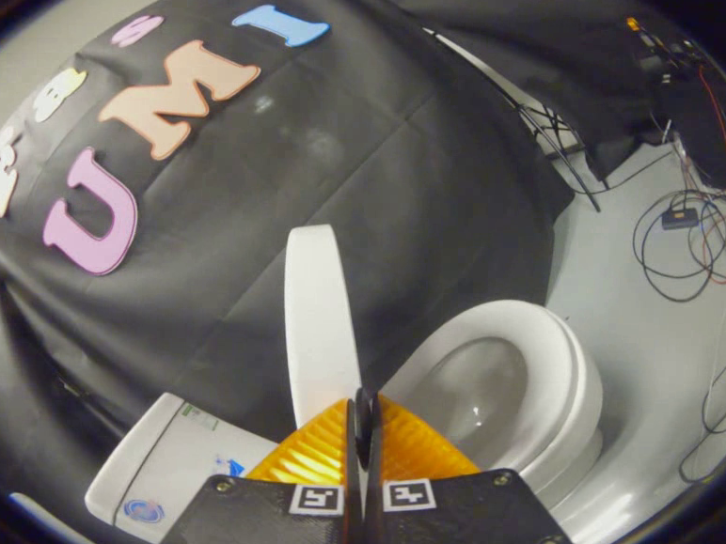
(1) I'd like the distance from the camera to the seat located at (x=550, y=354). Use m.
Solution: 0.276 meters
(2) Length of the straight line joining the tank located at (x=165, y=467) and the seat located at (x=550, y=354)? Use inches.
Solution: 19.8 inches
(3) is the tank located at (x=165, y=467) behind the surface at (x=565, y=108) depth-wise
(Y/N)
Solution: N
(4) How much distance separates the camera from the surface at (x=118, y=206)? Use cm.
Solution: 59.9 centimeters
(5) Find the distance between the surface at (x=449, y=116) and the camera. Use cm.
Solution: 74.3 centimeters
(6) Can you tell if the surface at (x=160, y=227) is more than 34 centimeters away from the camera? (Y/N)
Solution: Y
